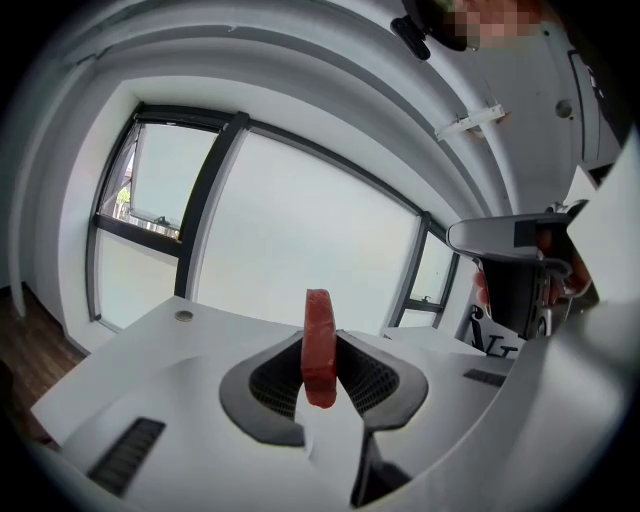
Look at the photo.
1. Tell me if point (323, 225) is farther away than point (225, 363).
yep
